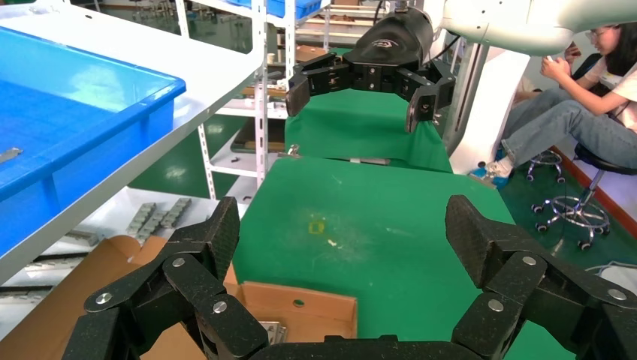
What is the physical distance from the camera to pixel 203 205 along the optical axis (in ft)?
2.859

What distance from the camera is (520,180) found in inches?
99.67

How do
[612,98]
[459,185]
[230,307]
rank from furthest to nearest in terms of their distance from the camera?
[612,98], [459,185], [230,307]

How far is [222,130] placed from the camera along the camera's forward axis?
2.689 meters

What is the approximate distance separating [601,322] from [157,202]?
938 mm

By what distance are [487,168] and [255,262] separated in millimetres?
1696

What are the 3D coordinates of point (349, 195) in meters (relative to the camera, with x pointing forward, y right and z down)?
(0.798, 0.073, 0.028)

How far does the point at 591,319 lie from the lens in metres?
0.090

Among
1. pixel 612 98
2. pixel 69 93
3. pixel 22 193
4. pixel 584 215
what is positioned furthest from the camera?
pixel 584 215

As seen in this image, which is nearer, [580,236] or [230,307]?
[230,307]

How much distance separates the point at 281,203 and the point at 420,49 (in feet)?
1.622

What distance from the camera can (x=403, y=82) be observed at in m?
0.322

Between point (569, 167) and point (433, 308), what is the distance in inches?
109.69

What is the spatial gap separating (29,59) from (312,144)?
3.450 ft

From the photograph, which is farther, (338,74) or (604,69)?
(604,69)

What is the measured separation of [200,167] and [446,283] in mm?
1980

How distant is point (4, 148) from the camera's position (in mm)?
333

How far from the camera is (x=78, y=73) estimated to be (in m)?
0.419

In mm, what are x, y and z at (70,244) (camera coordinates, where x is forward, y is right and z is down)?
(726, -559, 137)

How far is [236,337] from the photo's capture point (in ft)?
0.248

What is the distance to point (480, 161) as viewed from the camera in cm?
191.1

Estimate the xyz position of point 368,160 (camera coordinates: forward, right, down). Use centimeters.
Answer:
(141.9, 21.2, -10.4)

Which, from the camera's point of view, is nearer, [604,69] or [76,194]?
[76,194]
